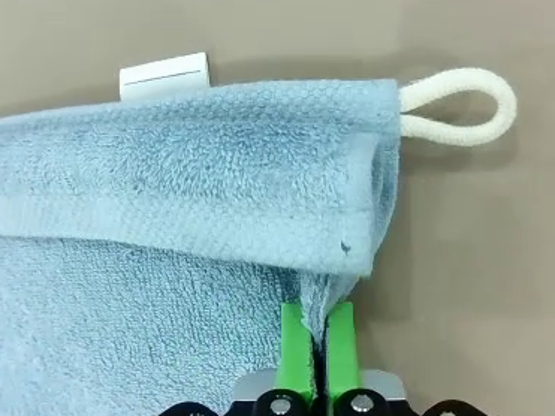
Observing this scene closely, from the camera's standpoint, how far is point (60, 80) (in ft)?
0.577

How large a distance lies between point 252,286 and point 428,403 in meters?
0.072

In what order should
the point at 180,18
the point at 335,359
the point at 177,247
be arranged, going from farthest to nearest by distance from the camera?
the point at 180,18, the point at 177,247, the point at 335,359

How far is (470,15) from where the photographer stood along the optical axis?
14.2 cm

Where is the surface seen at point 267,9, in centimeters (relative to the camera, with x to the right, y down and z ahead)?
(-0.4, -6.0, 15.6)

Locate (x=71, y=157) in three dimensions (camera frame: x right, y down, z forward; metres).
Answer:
(-0.061, -0.014, 0.152)

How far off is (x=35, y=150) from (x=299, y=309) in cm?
9.5

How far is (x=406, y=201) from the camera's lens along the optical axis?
6.16 inches

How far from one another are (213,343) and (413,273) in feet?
0.209

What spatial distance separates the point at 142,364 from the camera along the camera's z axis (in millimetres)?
166

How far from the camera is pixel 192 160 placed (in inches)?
5.36

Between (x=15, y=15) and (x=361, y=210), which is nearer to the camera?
(x=361, y=210)

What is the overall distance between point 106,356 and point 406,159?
11.5 cm

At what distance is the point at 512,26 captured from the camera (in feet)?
0.459

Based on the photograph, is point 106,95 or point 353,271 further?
point 106,95

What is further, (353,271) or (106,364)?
(106,364)

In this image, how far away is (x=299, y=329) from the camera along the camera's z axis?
130mm

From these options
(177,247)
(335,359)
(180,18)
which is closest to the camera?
(335,359)

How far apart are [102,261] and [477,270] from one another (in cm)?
11.6

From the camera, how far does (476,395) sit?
0.530 ft

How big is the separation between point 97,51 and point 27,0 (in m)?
0.039

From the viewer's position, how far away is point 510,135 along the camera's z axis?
14.6 centimetres

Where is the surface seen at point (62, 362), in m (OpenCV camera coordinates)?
(-0.076, 0.055, 0.175)
